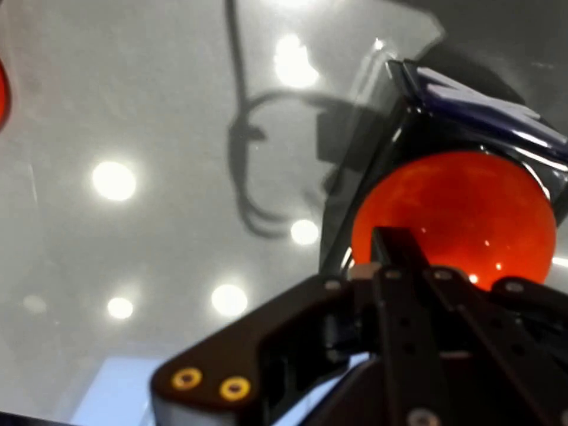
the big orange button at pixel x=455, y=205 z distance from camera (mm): 161
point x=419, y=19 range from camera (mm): 227
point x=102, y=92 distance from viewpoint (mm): 274
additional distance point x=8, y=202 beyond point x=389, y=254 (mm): 187
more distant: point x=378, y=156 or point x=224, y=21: point x=224, y=21
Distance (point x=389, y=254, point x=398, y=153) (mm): 61
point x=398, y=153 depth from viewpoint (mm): 186
